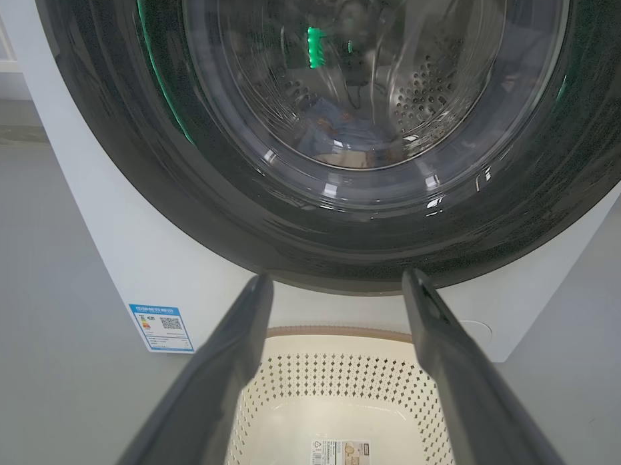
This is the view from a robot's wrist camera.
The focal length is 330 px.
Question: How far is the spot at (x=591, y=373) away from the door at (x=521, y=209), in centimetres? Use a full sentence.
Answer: The real-world distance between the spot at (x=591, y=373) and the door at (x=521, y=209) is approximately 45.9 cm.

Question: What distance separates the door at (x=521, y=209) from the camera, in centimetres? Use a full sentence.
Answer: The camera sees the door at (x=521, y=209) at a depth of 28.4 cm.

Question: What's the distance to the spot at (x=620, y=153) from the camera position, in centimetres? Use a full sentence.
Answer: The range from the camera to the spot at (x=620, y=153) is 23.3 cm.

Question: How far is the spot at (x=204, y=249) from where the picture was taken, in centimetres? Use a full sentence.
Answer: The spot at (x=204, y=249) lies at roughly 38.7 cm from the camera.

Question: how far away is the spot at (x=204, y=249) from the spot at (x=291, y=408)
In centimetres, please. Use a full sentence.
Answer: The Euclidean distance from the spot at (x=291, y=408) to the spot at (x=204, y=249) measures 27.0 cm.

